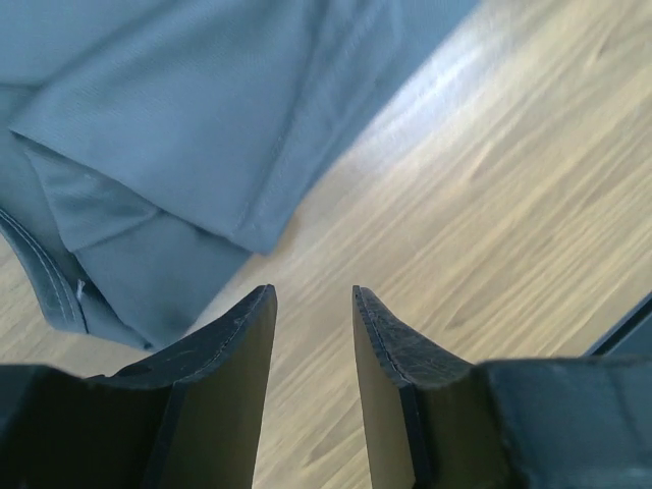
**Question:** How long would a straight line from the surface at x=243, y=380 to the surface at x=503, y=14 be (centimetres)? Return JSON.
**Answer:** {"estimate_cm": 20.5}

**Question:** Quick one: depth of the surface at x=192, y=150 (centimetres)? Return JSON.
**Answer:** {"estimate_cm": 17.0}

**Question:** Say the depth of the surface at x=503, y=14. Use centimetres. Return JSON.
**Answer:** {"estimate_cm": 19.2}

**Question:** Please determine how far apart the surface at x=455, y=288 and the surface at x=291, y=229 are. Use centimetres. Return JSON.
**Answer:** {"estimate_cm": 10.8}

**Question:** What's the range from the camera to the surface at x=291, y=229 (centimetres)? Return JSON.
**Answer:** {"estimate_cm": 19.5}

**Question:** How far off is the surface at x=202, y=471 from whoever took this picture (centimetres)? Return JSON.
**Answer:** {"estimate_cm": 7.1}

